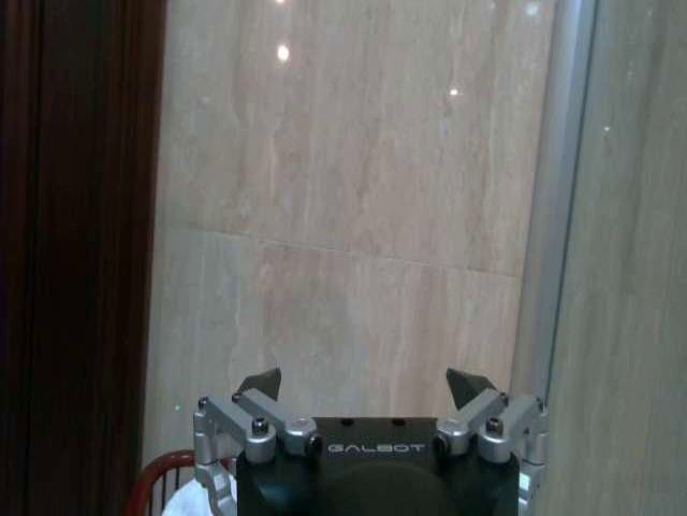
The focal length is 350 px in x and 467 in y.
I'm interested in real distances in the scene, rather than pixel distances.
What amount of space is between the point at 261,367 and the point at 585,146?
48.1 cm

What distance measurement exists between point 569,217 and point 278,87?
396 mm

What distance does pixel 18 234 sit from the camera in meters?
0.478

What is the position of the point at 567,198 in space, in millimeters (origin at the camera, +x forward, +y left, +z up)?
(452, -290, 66)

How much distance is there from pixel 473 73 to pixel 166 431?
529 mm

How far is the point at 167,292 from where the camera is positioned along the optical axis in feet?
1.386

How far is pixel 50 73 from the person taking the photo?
0.465 meters

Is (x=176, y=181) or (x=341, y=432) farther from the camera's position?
(x=176, y=181)

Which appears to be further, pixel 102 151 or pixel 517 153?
pixel 517 153

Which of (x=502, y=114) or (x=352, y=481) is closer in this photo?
(x=352, y=481)

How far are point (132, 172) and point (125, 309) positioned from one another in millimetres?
117

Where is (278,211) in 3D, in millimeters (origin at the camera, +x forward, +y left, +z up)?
(435, 86, 51)

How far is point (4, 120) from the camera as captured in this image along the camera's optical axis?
1.519 ft

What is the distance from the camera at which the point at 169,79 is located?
1.322 ft

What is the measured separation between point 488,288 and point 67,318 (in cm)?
58.7

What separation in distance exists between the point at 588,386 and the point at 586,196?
21.2 cm

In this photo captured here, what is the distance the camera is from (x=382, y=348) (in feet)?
1.541

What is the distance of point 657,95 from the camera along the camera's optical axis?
0.483 m

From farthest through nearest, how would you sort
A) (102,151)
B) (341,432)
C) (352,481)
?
1. (102,151)
2. (341,432)
3. (352,481)

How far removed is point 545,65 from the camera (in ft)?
1.552

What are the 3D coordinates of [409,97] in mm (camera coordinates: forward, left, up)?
(448, -81, 164)

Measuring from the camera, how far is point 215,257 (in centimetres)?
42.8

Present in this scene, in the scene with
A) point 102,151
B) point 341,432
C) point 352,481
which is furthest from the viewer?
point 102,151
